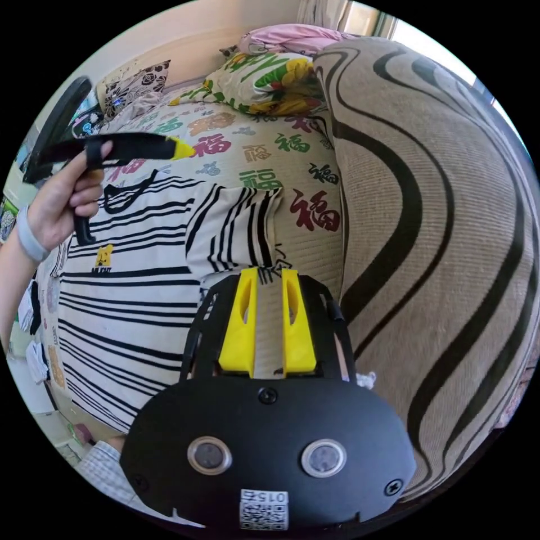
Q: How far do you reckon the spot at [224, 162] is from the spot at [278, 357], in centimetres? Leave out the unit.
A: 42.8
Q: Which is nearer to the camera, would you say: the spot at [305, 161] or the spot at [278, 357]?
A: spot at [278, 357]
Q: camera distance: the spot at [224, 162] less than the spot at [262, 355]? (yes/no)
A: no
Q: how far away is the spot at [206, 245] from the camera in this shot
Answer in centimetres. Leave out the unit.
A: 25.7
Q: I want to know how far the spot at [283, 162] is from the camera. Answer in centimetres. Leave out the unit.
A: 33.3
Q: How far apart are the spot at [149, 365] and the spot at [305, 161] in real space, point to point, in centimetres? Leave out the unit.
A: 55.4
Q: Along the viewing direction, how far away is the spot at [149, 365], in centimetres? Leave out the unit.
A: 19.8
